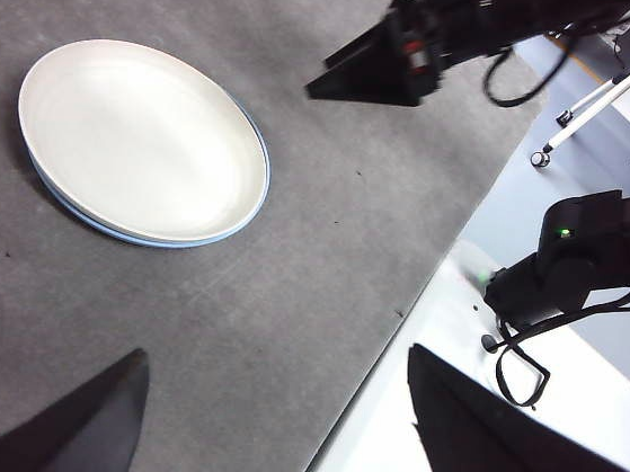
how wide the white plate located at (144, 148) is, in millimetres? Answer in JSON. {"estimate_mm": 204}
